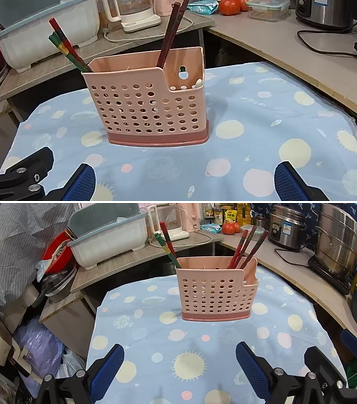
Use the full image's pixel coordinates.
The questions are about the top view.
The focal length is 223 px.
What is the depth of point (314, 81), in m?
0.426
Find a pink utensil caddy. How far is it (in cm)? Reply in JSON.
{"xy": [147, 103], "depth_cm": 32.9}
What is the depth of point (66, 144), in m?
0.401
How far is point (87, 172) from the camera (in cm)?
9.5
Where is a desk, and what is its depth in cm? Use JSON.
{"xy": [255, 179], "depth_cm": 29.2}
